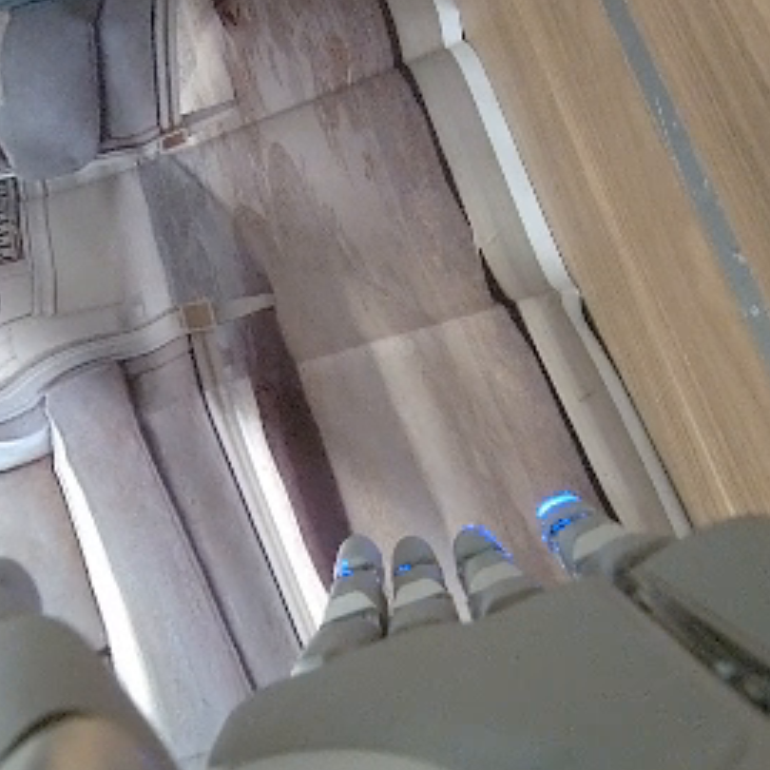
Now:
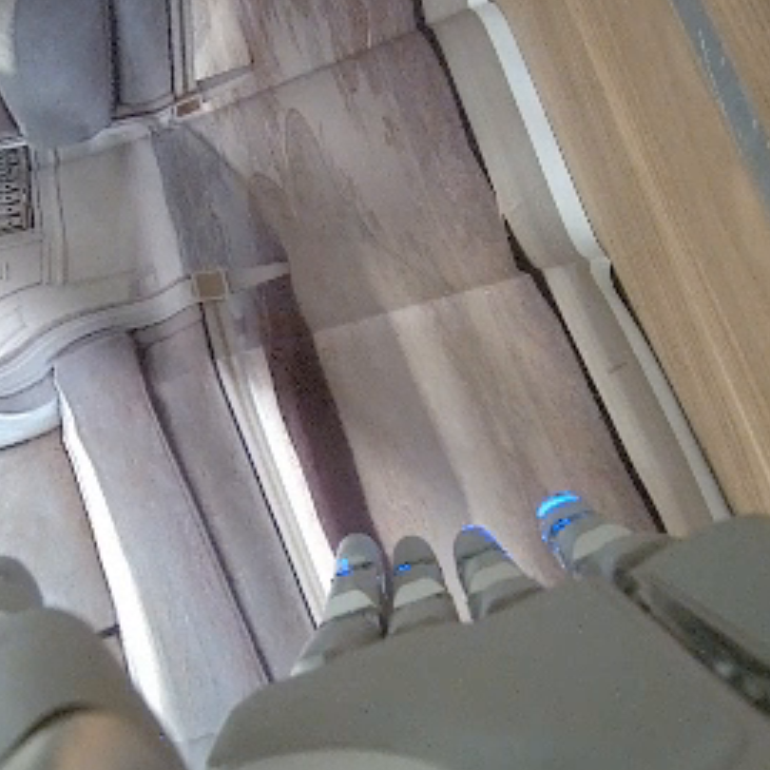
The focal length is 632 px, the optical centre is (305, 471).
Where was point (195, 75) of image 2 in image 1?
[180, 109]
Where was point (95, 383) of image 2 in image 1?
[86, 412]
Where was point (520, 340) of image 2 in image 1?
[495, 370]
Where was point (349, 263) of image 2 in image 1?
[331, 295]
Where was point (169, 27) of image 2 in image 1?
[155, 62]
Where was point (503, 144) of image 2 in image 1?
[478, 179]
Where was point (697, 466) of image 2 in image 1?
[663, 490]
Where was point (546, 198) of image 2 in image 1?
[519, 232]
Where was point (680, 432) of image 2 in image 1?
[647, 457]
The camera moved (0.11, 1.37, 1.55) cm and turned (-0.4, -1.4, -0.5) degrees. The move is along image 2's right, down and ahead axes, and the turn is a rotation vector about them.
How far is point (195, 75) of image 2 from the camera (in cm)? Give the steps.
Same point in image 1: (180, 109)
Lens distortion: small, but non-square pixels can throw off triangulation
Estimated depth ≈ 53.1 cm
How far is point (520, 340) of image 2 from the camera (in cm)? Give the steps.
Same point in image 1: (495, 370)
Lens distortion: small, but non-square pixels can throw off triangulation
Estimated depth ≈ 42.4 cm
